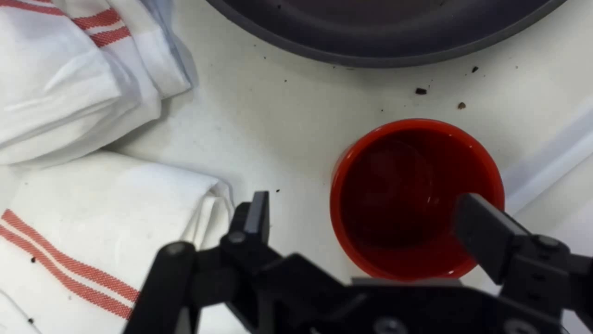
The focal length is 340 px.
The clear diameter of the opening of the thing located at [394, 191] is 8.2 cm.
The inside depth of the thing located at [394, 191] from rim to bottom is 7.8 cm.
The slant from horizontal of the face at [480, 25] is 68 degrees.
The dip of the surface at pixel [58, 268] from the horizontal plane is 12 degrees.
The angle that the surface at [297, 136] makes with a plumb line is 90 degrees.
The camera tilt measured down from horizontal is 85 degrees.
